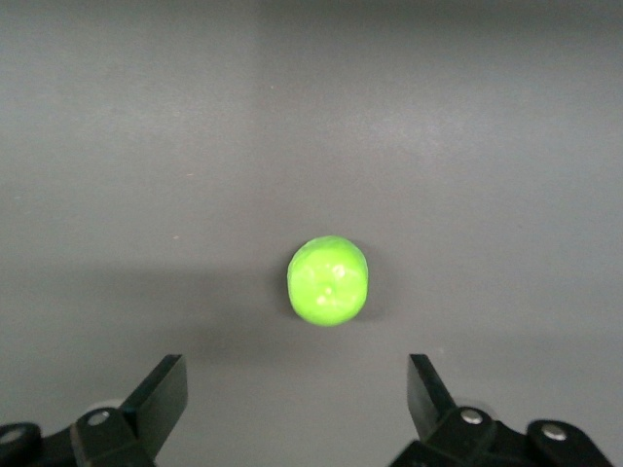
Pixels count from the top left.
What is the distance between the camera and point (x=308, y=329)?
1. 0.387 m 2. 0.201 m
1.
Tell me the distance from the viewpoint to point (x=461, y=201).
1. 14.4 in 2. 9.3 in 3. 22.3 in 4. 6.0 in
1.
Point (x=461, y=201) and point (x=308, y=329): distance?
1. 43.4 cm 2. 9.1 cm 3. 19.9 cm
3.
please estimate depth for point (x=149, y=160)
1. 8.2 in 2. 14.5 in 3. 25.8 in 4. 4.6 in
2.
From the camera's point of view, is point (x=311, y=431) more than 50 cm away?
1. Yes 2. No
2.
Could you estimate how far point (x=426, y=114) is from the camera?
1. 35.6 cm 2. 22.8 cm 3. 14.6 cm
1.
